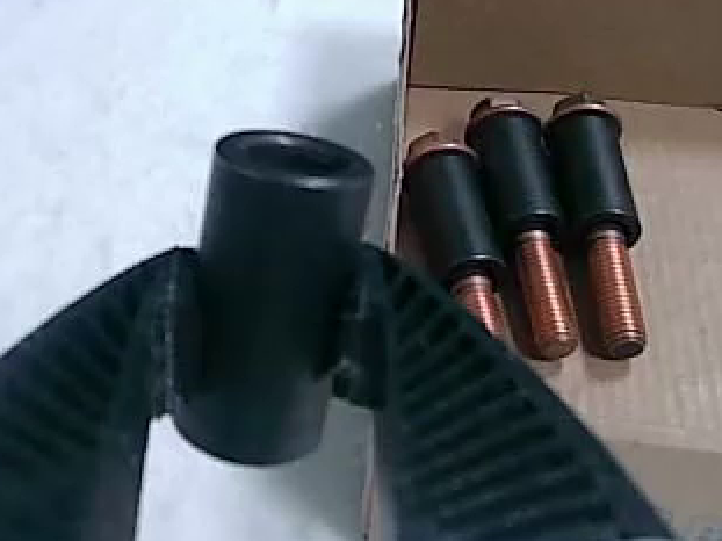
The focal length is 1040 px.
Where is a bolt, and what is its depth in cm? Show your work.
Position in the image: (583, 131)
Opposite edges: (569, 232), (640, 219)
Span in pixels = √((640 − 569)² + (232 − 219)²) = 72 px
Physical span ≈ 1.7 cm
Depth = focal length × physical span ÷ span in pixels = 1040 × 1.7 ÷ 72 = 24.6 cm
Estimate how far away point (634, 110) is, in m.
0.30
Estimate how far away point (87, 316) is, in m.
0.12
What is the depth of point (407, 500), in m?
0.09
